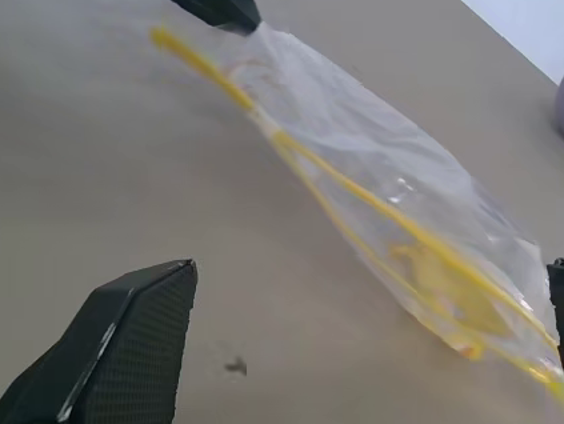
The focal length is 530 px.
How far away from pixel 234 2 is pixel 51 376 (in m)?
0.177

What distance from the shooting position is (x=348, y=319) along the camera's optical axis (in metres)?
0.228

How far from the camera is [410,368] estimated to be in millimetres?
221

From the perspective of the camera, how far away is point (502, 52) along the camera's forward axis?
0.720 meters

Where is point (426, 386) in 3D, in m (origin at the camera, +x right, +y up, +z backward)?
(0.062, -0.075, -0.218)

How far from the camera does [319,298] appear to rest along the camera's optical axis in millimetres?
229

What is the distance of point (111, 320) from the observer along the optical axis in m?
0.072

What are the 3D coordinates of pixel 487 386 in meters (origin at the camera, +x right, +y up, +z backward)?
(0.094, -0.079, -0.228)

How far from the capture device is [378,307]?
0.780 feet

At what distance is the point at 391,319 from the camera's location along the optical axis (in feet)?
0.775

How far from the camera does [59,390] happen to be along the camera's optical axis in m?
0.062

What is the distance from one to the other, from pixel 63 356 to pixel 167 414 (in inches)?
1.05

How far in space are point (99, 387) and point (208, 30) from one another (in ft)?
0.620

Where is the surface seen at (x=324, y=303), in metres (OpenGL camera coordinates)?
(0.019, -0.040, -0.229)

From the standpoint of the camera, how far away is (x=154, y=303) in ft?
0.271
